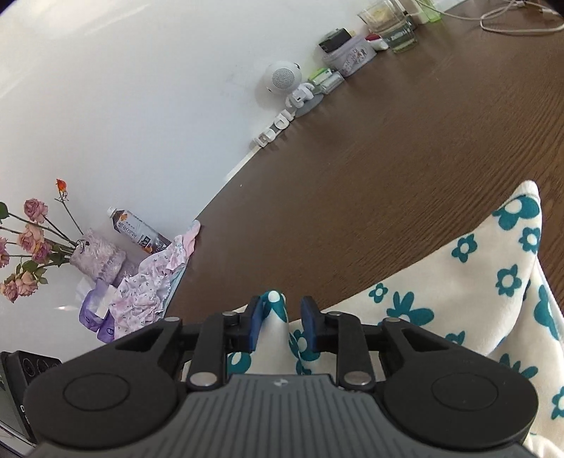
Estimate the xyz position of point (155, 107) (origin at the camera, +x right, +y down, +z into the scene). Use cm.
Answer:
(-30.6, -31.4, 52.5)

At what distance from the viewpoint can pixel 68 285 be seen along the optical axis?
738 mm

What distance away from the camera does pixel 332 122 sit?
387 mm

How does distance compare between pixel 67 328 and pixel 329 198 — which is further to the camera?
pixel 67 328

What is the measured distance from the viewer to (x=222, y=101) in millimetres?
550

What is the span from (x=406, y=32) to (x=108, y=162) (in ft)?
2.500

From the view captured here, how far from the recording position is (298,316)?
20.0 centimetres

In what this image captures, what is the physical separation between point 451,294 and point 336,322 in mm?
57

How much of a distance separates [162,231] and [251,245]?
18.64 inches

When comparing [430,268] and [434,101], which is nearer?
[430,268]

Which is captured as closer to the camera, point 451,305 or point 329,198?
point 451,305

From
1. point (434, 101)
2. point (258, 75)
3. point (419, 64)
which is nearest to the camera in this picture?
point (434, 101)

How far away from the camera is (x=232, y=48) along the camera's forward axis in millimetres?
483

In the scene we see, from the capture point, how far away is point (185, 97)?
52.7cm

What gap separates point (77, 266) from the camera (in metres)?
0.575

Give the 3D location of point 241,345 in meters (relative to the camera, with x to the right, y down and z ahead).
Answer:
(-0.015, 0.039, 0.090)

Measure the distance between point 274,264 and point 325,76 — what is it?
451 mm

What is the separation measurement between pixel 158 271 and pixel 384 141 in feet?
1.519

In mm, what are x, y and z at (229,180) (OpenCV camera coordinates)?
(-134, -147, 652)

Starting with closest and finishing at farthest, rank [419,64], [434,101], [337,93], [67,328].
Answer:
[434,101] < [419,64] < [337,93] < [67,328]

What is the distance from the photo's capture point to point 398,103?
27.5cm

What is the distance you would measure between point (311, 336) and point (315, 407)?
0.048 m

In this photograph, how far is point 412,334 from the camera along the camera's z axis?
7.5cm
